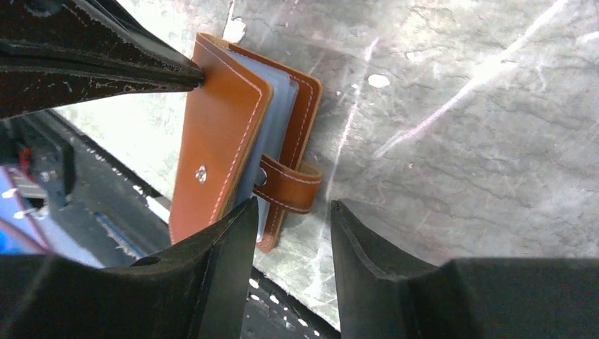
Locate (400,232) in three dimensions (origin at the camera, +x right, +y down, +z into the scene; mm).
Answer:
(43, 29, 140)

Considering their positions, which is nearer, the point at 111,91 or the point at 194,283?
the point at 194,283

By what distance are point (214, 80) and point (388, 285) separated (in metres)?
0.117

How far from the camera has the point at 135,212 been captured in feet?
0.820

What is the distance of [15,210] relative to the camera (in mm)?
379

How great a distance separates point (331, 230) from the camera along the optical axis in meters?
0.133

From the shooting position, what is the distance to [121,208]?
0.259m

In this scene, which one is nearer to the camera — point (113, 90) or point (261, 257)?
point (113, 90)

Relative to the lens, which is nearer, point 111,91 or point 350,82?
point 111,91

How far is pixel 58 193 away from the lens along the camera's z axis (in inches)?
11.78

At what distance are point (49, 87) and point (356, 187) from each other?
0.385 feet

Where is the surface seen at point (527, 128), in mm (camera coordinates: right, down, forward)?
(77, -14, 105)

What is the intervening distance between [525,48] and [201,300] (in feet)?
0.402

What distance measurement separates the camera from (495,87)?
0.107m

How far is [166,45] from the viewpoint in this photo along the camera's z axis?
0.135 meters

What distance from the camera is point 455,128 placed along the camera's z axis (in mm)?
117

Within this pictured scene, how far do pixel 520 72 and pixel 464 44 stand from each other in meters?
0.021

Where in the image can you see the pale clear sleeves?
[272,123]
